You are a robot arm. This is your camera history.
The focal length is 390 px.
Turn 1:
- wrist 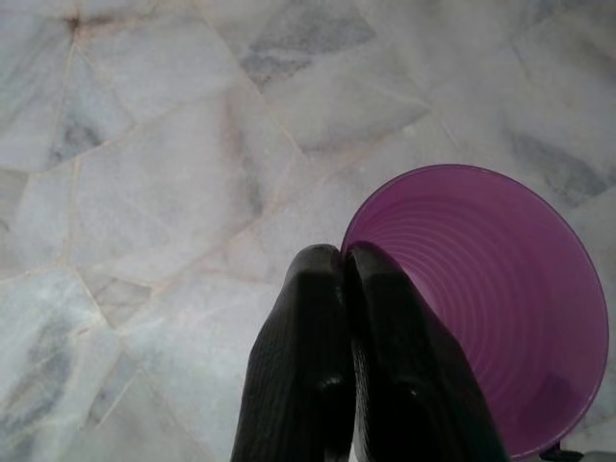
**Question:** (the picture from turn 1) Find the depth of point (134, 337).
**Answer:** 27.6in

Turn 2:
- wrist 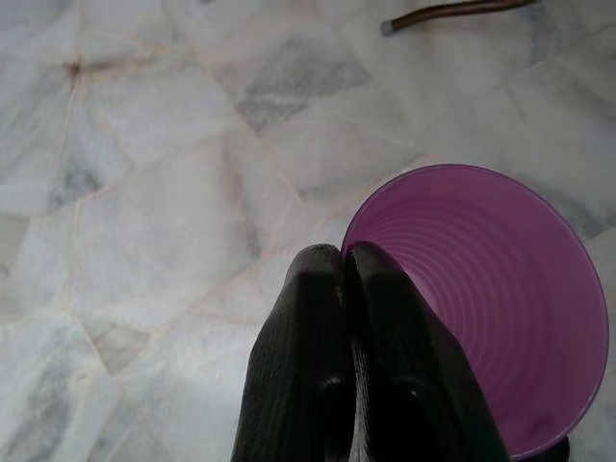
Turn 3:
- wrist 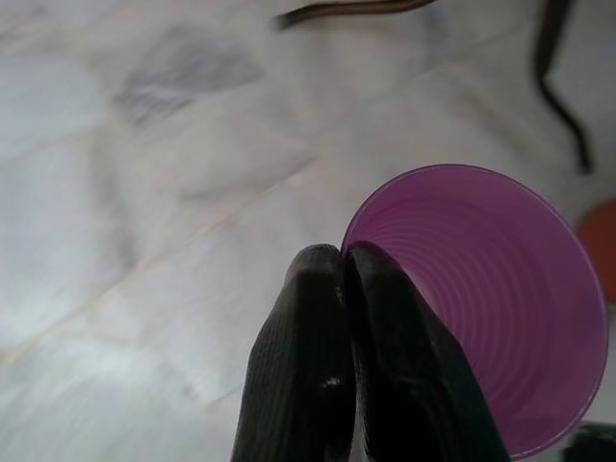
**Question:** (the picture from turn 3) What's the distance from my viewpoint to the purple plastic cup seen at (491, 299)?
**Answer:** 5.1in

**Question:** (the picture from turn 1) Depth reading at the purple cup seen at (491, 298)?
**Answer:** 5.2in

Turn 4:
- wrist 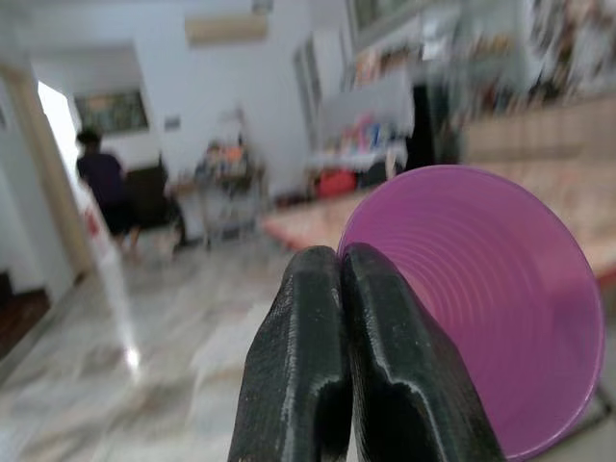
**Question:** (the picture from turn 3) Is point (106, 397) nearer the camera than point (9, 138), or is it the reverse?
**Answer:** Point (106, 397)

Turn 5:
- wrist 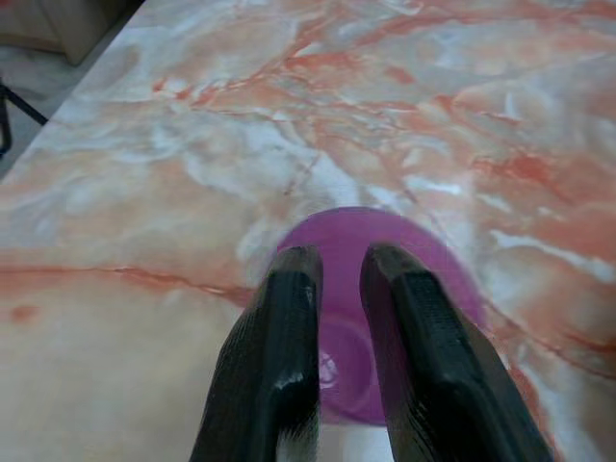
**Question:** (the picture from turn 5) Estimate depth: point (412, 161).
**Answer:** 10.8in

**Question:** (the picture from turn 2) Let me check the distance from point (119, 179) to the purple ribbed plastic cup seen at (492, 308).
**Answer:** 31.4in

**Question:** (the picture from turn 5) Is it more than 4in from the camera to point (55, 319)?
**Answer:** Yes

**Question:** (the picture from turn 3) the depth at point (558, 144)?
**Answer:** 30.7in

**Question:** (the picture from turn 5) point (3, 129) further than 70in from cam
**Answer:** No

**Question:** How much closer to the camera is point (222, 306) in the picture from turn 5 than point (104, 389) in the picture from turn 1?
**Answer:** 18.9in

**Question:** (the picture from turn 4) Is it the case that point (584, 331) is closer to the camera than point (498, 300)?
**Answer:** Yes

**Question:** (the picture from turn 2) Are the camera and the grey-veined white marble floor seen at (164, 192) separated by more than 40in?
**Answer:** No

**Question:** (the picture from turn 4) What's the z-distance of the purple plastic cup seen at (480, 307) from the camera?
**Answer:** 5.3in

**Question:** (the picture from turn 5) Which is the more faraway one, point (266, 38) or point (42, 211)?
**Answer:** Point (266, 38)

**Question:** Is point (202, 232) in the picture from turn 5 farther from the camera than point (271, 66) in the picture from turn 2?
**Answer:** No

